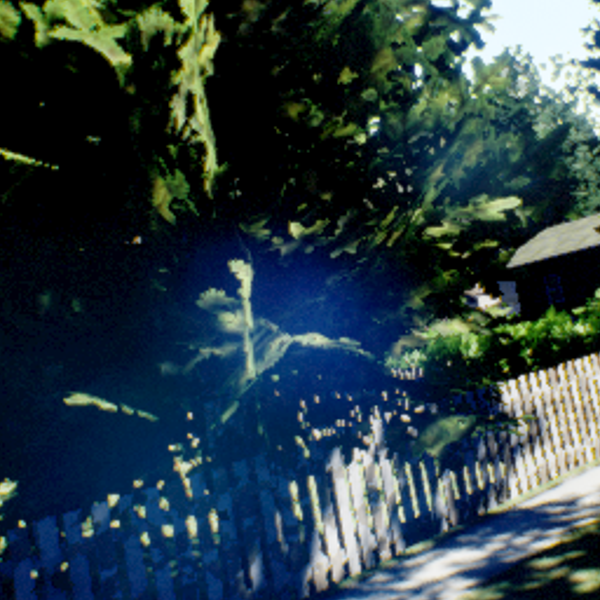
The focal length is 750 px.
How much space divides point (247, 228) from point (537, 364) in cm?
731

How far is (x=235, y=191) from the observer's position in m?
5.99

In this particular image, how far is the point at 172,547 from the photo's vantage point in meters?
10.0

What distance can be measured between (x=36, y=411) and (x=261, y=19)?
3.77m

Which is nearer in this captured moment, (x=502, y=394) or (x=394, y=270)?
(x=394, y=270)

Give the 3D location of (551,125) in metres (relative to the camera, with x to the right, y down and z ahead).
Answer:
(19.29, -13.35, 54.21)

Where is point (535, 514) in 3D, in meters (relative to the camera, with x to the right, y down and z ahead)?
(2.33, 2.07, 7.31)

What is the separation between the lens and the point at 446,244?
6.26 metres

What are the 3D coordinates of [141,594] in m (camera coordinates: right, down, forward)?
(-1.10, 2.11, 5.86)

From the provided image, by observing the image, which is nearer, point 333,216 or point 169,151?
point 169,151

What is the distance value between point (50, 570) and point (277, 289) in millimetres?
2557

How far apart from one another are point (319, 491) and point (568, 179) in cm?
5297

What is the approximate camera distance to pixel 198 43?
616cm

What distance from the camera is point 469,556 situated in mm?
6516

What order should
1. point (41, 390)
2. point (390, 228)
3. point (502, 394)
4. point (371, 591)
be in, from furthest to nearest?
1. point (502, 394)
2. point (41, 390)
3. point (371, 591)
4. point (390, 228)

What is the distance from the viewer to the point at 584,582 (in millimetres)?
5306

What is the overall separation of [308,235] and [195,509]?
91.3 inches

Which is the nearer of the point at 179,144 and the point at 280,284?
the point at 179,144

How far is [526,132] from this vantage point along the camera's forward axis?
6.48 metres

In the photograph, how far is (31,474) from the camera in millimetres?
7170

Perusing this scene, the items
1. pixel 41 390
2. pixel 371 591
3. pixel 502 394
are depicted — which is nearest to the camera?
pixel 371 591

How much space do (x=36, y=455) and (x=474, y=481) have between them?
14.1 ft

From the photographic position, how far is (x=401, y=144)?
20.3 ft
